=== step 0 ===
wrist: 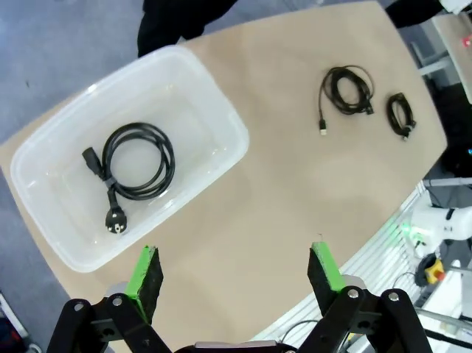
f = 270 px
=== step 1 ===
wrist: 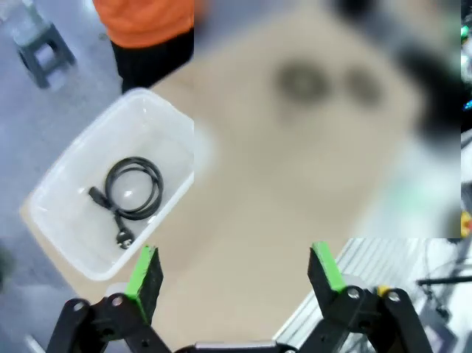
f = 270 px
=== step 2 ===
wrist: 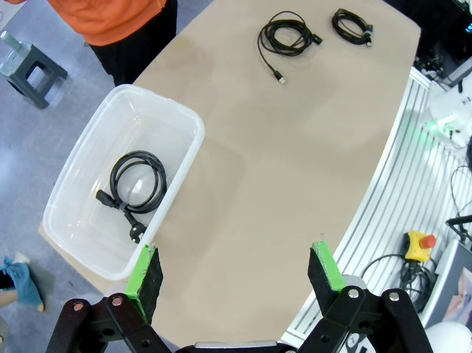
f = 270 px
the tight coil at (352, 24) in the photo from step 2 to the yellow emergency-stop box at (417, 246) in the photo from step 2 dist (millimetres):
675
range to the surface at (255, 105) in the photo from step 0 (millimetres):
532
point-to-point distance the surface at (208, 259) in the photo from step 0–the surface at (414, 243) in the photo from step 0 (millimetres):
813
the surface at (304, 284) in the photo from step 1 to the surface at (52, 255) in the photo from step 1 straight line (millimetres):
553
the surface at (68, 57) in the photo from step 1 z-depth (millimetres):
1476
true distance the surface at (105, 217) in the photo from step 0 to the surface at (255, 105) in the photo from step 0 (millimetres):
356
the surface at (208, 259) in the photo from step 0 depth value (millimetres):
487
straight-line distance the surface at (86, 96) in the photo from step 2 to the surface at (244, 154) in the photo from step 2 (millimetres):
1520
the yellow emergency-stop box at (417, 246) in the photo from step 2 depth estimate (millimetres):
614
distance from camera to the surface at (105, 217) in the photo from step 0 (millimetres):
390
